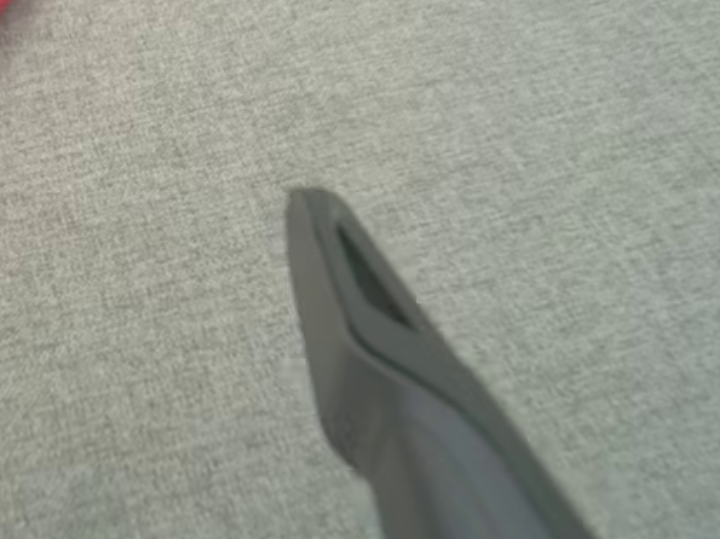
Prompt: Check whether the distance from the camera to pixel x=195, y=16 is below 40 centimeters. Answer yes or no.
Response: yes

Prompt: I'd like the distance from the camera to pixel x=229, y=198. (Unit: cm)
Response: That's 17.8 centimeters.

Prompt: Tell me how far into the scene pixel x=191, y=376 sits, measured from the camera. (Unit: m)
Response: Maybe 0.157 meters.

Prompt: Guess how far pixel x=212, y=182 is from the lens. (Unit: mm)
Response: Its depth is about 179 millimeters.

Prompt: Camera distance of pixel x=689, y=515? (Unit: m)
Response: 0.161 meters from the camera.

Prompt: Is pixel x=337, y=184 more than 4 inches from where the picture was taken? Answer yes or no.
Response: yes

